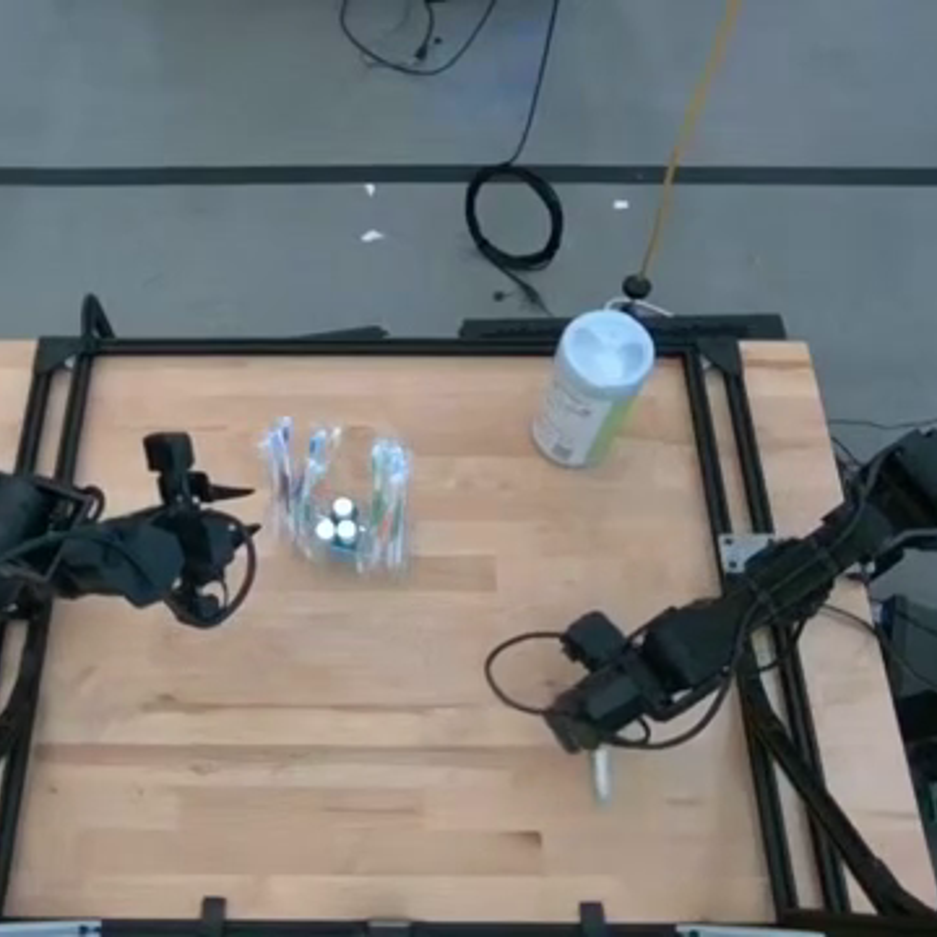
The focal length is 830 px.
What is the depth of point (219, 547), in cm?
69.5
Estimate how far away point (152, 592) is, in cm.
62.8
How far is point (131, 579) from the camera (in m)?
0.617
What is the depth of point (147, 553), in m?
0.627
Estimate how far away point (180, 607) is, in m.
0.770
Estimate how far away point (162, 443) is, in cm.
72.8
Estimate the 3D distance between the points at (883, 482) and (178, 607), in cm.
63.2
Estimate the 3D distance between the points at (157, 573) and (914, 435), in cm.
62.9
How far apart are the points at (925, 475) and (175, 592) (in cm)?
64.9
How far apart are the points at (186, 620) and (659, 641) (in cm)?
43.4
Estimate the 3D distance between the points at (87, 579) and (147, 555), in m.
0.051
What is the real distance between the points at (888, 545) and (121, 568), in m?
0.594
